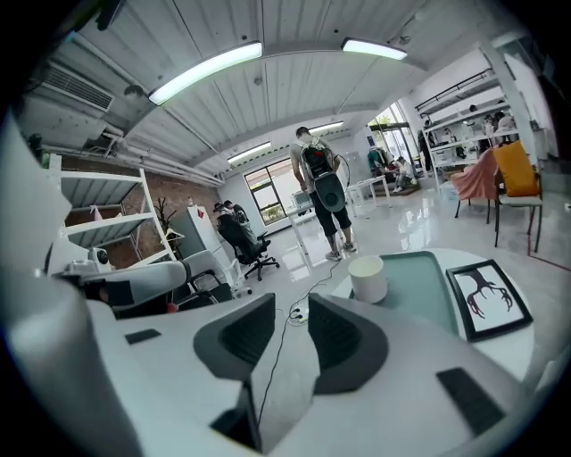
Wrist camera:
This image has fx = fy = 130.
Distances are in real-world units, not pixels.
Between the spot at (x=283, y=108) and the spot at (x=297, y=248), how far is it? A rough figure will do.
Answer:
3.0 m
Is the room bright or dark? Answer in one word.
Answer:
Bright
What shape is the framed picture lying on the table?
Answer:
The framed picture is rectangular.
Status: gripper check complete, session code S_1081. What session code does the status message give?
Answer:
The session code is S_1081.
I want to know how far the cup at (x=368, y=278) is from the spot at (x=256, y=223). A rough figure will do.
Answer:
4.6 m
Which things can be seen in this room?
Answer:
In view are a table with a cup, a tray and a framed picture, along with chairs, shelves, ceiling lights and several people.
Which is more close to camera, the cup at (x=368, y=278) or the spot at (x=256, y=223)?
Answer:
The cup at (x=368, y=278)
